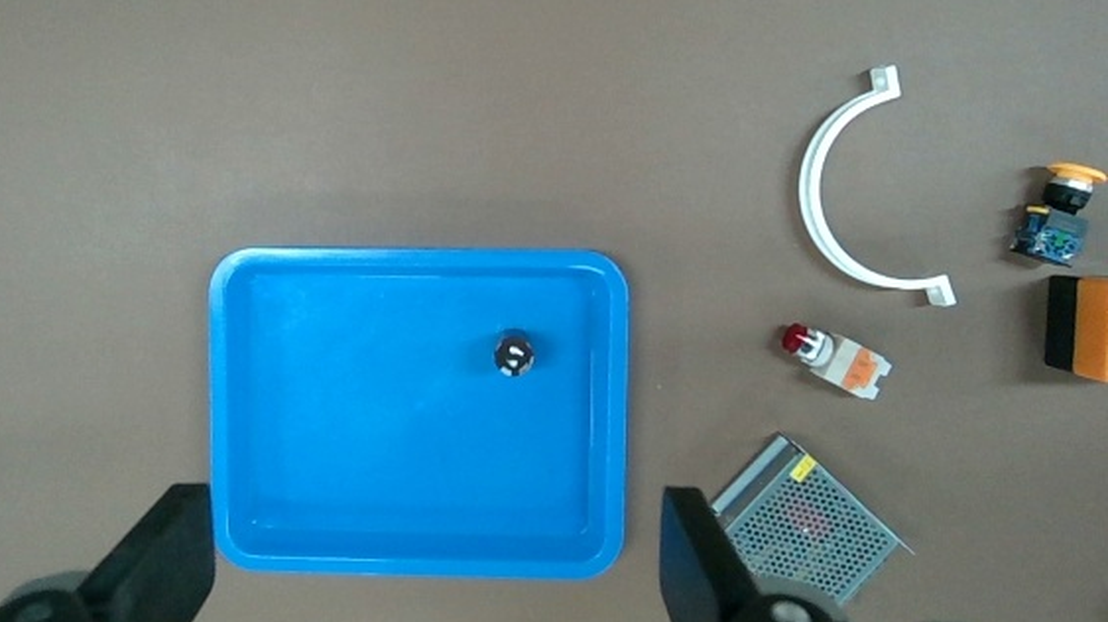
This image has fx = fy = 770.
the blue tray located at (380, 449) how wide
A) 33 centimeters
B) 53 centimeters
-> A)
